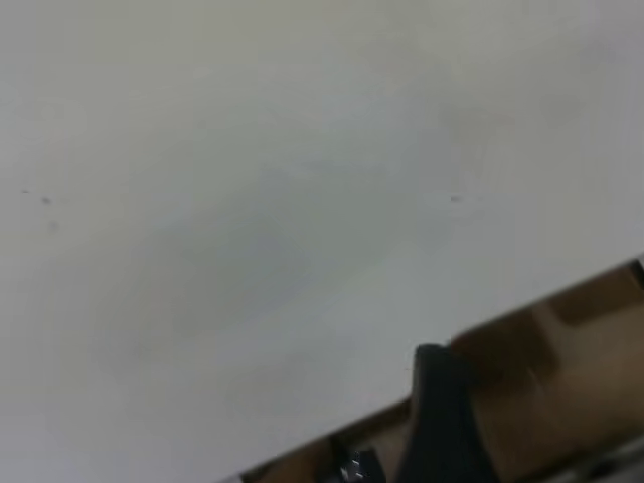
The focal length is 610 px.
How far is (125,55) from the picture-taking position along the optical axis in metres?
0.481

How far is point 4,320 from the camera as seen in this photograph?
421 mm

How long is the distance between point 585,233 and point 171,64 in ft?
1.085

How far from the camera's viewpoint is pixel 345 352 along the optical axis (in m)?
0.411

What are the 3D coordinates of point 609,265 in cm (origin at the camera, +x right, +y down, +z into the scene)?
(19.3, 1.1, 42.8)

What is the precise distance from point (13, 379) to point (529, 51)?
1.440ft

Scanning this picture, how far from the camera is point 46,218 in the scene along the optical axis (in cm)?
44.2

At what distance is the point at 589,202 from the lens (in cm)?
44.1

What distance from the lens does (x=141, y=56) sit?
48.1 centimetres

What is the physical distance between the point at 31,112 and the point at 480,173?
0.337m

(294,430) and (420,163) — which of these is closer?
(294,430)

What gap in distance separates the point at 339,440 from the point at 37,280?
23.3 cm

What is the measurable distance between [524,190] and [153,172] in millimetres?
269

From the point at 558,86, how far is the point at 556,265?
142 mm

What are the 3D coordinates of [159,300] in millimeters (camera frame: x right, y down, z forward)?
(-116, 35, 423)

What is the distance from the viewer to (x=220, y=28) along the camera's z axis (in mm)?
487

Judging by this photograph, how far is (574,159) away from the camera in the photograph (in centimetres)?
45.2

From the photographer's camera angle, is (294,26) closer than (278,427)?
No

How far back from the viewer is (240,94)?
1.544 ft

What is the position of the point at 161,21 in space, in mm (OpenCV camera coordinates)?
(-132, -179, 490)

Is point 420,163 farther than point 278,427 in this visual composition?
Yes
